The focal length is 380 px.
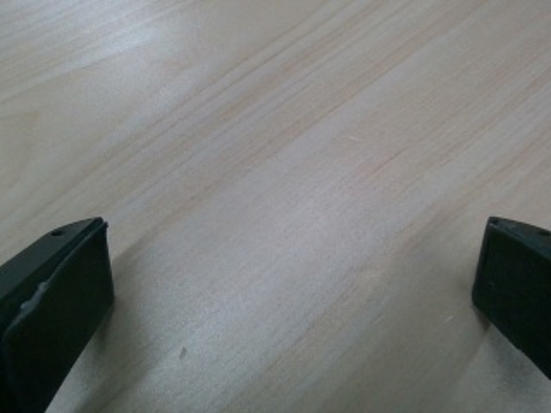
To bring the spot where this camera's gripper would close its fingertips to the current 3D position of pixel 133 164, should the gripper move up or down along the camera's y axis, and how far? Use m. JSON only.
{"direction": "up", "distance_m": 0.022}

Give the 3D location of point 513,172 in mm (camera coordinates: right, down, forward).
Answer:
(79, -11, 128)

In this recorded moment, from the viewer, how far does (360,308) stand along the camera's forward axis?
107mm

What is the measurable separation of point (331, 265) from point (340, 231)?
11 millimetres

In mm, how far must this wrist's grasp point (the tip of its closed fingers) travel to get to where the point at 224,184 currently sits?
25

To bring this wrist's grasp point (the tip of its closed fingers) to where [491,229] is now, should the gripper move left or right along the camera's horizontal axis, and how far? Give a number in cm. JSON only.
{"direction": "right", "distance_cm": 4.6}

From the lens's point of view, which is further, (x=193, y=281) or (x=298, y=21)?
(x=298, y=21)

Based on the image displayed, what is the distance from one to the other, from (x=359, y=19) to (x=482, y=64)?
2.00 inches

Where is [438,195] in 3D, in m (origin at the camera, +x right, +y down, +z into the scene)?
(0.052, -0.004, 0.123)

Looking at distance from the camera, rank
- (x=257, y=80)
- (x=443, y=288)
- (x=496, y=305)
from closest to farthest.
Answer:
(x=496, y=305) → (x=443, y=288) → (x=257, y=80)

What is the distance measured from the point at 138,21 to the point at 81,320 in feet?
0.411

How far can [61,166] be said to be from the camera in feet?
0.393

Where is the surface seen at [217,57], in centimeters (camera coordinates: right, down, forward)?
(-2.2, -5.7, 14.2)

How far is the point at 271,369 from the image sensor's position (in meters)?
0.099

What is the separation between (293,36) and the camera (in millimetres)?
148

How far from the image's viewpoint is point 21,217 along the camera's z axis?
0.112 metres

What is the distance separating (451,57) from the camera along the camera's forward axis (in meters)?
0.147

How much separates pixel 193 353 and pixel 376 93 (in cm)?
10.7

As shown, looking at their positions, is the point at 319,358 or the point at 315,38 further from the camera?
the point at 315,38

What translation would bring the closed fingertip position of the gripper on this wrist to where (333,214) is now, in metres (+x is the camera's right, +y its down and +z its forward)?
(0.015, -0.005, 0.004)

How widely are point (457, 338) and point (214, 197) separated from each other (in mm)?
81

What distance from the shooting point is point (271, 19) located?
0.151m

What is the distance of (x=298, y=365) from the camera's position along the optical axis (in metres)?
0.100

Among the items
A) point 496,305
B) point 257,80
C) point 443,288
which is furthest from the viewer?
point 257,80

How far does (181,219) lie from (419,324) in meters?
0.076

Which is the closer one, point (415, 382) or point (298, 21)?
point (415, 382)

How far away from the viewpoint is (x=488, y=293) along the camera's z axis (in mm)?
90
